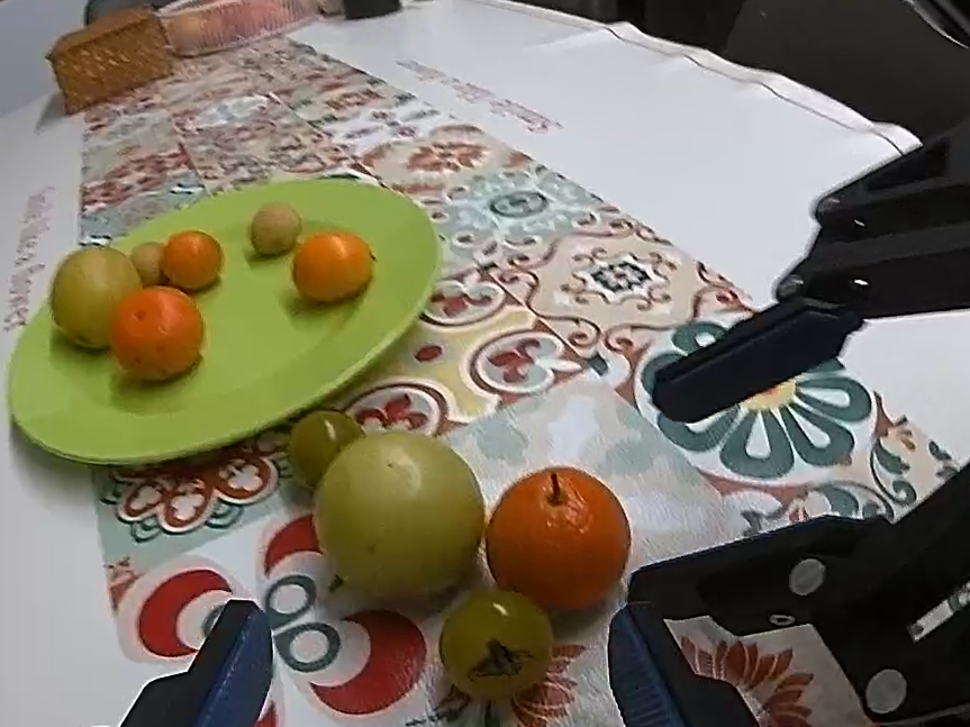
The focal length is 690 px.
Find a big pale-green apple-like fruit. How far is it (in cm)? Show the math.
Location: (398, 516)
Opposite edges: (391, 429), (407, 601)
Size in the image = √((407 - 391)² + (601 - 429)²) = 173 px
Physical size ≈ 4.7 cm
Distance from the camera = focal length · physical size / size in the image = 690 · 4.7 / 173 = 18.7 cm
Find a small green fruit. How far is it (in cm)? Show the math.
Location: (496, 641)
Opposite edges: (440, 635), (552, 657)
Size in the image = √((552 - 440)² + (657 - 635)²) = 114 px
Physical size ≈ 2.9 cm
Distance from the camera = focal length · physical size / size in the image = 690 · 2.9 / 114 = 17.6 cm
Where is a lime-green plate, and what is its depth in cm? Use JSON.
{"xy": [179, 416], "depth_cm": 25.6}
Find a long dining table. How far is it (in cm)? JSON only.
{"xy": [730, 124], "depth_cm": 42.9}
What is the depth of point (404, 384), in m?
0.269
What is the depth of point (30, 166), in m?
0.608
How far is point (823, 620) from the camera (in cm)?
10.0
